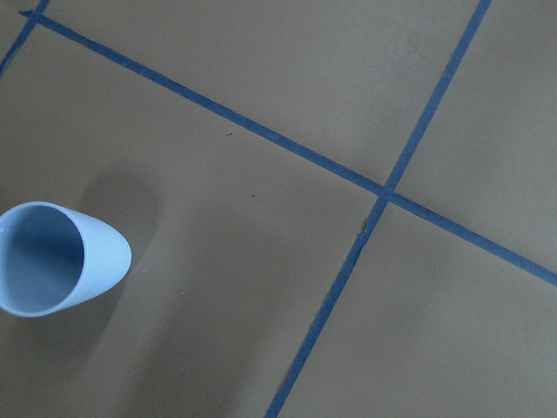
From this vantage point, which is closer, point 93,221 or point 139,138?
point 93,221

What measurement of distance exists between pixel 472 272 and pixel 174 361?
0.919 feet

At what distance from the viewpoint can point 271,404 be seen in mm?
355

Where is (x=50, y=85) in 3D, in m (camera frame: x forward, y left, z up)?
(0.400, 0.229, 0.121)

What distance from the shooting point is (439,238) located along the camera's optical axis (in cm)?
36.7

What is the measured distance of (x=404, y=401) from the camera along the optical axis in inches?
13.82

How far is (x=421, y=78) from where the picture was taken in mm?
385

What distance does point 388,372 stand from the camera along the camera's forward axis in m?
0.35

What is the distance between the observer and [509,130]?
1.232ft

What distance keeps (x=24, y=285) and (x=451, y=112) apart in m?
0.39

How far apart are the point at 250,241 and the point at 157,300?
0.10m

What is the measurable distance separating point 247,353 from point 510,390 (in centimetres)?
23.2

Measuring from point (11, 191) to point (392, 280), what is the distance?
372 mm

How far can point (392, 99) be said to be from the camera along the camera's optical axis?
15.12 inches

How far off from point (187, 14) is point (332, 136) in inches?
7.54

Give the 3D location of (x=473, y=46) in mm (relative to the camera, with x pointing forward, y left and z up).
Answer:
(387, -186, 155)

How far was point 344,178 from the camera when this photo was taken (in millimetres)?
377

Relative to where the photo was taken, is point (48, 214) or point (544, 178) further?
point (544, 178)

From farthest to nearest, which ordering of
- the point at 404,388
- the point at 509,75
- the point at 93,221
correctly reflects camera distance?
1. the point at 509,75
2. the point at 404,388
3. the point at 93,221

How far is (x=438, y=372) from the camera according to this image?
35.3 cm

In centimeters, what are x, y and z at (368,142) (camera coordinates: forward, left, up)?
(38.0, -8.4, 6.2)

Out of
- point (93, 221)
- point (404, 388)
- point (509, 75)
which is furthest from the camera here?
point (509, 75)

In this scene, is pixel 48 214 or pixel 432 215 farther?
pixel 432 215
